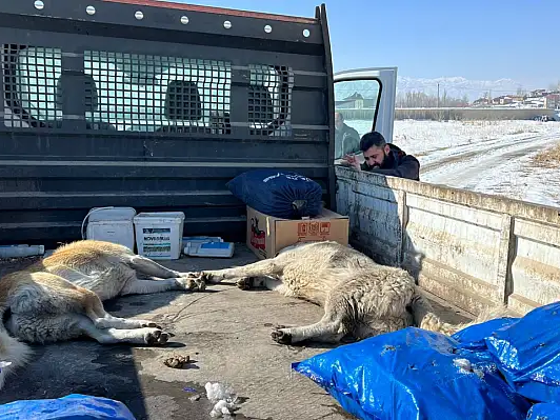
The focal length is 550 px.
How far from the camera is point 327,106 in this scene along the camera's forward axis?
6.72 meters

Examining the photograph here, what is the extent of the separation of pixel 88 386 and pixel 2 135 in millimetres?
3689

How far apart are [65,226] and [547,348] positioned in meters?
5.09

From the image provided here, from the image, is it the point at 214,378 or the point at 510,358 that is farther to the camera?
the point at 214,378

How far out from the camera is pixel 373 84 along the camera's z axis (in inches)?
313

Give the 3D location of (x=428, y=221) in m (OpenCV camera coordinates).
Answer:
(1.35, 0.10, 4.91)

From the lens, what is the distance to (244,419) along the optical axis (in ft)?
8.95

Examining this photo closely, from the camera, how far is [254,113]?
6514 millimetres

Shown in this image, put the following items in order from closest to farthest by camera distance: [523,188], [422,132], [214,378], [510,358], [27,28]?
[510,358], [214,378], [27,28], [523,188], [422,132]

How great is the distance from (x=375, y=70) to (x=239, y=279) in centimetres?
426

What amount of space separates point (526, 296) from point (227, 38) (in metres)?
4.32

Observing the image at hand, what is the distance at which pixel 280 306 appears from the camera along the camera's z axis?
14.9 feet

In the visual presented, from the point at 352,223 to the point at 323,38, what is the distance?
228 cm

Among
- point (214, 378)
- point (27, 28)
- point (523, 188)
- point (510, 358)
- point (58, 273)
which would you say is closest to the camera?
point (510, 358)

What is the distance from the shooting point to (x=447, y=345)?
2.75 metres

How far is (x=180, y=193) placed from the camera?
6352 millimetres

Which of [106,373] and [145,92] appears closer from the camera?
[106,373]

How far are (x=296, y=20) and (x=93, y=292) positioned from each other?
4.09m

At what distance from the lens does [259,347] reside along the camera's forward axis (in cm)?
364

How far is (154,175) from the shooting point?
6.22 m

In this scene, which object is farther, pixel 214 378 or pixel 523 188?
pixel 523 188

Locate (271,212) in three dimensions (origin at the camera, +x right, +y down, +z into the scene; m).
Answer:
(-0.09, 0.02, 5.73)

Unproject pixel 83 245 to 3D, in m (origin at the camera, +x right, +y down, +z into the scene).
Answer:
(-1.73, 0.32, 4.90)
